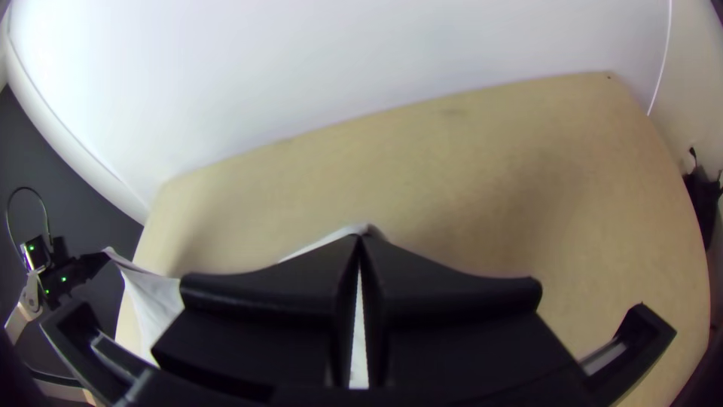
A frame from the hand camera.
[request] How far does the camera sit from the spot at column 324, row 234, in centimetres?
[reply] 31.6 cm
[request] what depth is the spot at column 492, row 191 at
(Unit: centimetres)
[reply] 25.3 cm
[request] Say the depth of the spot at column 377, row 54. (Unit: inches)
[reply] 14.2 in
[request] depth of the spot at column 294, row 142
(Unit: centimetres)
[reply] 47.0 cm
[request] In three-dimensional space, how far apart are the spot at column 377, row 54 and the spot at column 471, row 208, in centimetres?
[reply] 25.7 cm
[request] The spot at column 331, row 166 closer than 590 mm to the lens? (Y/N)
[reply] Y
